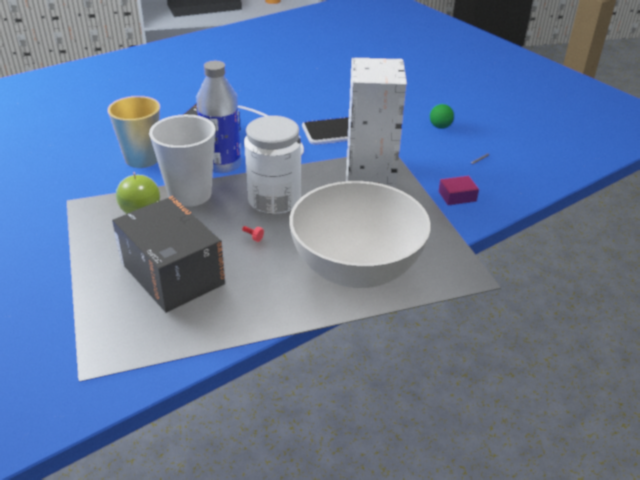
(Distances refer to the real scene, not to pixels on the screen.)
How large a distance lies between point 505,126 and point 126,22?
2.472 metres

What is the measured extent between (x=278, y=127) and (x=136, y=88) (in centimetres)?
47.6

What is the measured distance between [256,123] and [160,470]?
1062 mm

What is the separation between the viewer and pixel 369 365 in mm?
1950

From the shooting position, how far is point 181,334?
0.805m

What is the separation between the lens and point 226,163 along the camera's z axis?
1069mm

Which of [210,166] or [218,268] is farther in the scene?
[210,166]

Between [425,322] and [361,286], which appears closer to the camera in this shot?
[361,286]

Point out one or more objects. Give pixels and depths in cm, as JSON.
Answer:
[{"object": "cup", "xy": [185, 161], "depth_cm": 94.5}]

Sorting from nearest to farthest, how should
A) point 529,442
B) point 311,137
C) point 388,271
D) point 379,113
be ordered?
point 388,271 < point 379,113 < point 311,137 < point 529,442

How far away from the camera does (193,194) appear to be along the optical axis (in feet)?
3.247

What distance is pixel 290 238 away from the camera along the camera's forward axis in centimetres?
95.0

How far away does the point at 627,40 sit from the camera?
383.5 cm

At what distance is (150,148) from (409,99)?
19.43 inches

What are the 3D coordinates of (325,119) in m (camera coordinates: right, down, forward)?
(0.010, -0.209, 1.202)

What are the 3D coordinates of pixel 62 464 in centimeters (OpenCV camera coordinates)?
(-25.7, 22.4, 69.3)

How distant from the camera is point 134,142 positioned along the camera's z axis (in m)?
1.049

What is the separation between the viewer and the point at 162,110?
123.5cm
